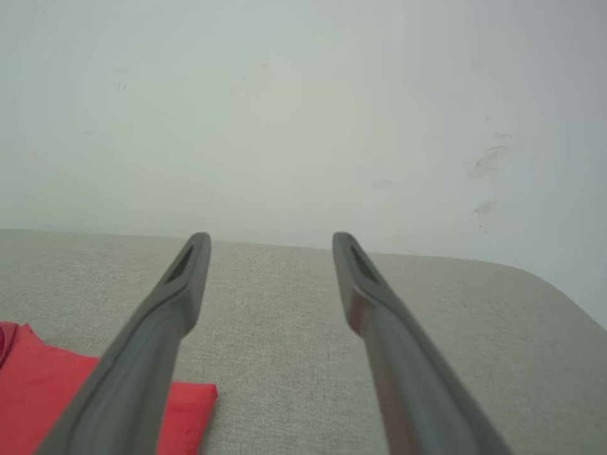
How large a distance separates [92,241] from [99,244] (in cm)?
3.3

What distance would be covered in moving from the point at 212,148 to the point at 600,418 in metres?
0.66

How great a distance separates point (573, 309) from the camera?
0.40 metres

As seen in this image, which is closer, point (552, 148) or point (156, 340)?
point (156, 340)

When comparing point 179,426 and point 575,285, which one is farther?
point 575,285

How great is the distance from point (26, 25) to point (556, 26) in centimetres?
101.0

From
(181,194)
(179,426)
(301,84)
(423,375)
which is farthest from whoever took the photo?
(181,194)

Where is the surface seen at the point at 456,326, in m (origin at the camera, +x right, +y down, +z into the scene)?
(0.161, 0.105, 0.345)

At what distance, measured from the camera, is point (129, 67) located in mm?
590

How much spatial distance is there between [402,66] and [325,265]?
391 mm

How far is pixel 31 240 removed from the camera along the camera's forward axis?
19.08 inches

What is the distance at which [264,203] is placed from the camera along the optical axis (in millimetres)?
681

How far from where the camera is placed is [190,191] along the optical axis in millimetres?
680

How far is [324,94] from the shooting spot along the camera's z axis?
0.59 meters

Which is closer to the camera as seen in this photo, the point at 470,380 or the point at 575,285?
the point at 470,380

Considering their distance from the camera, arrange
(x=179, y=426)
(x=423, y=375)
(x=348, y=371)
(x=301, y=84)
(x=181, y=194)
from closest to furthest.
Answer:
(x=423, y=375), (x=179, y=426), (x=348, y=371), (x=301, y=84), (x=181, y=194)

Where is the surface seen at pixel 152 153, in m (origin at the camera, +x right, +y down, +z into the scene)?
(-0.335, -0.165, 0.653)

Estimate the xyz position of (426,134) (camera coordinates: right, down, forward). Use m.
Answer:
(0.231, -0.176, 0.612)

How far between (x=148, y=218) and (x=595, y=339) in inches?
30.96

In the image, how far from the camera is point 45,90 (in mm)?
616

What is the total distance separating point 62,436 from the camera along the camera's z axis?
46mm

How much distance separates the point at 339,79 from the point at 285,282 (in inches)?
15.95

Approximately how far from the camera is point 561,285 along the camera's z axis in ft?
2.33
